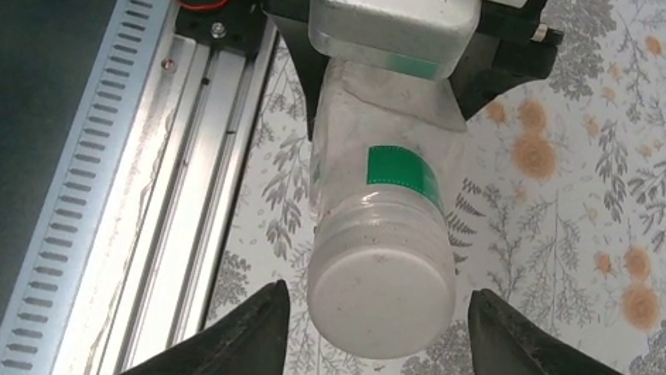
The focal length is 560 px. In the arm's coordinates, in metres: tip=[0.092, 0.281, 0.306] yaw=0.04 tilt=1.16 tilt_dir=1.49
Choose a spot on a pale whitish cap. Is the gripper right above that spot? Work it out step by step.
Pale whitish cap: at (379, 299)
Where the gripper would land: (378, 300)
Error right in the picture ≈ -0.001 m
Error up in the picture ≈ 0.000 m
Picture right, in the arm's axes = (cos(yaw), sin(yaw)) = (cos(0.04), sin(0.04)) = (0.999, 0.040)
Picture up, in the arm's axes = (-sin(yaw), cos(yaw)) = (-0.040, 0.999)
Move = error right × picture right + error up × picture up = -0.001 × (0.999, 0.040) + 0.000 × (-0.040, 0.999) = (-0.001, 0.000) m
New position = tip + move = (0.092, 0.281) + (-0.001, 0.000) = (0.091, 0.281) m
Length of the move = √((-0.001)² + 0.000²) = 0.001 m
Lined up (within 0.02 m)? 0.001 < 0.02, so yes
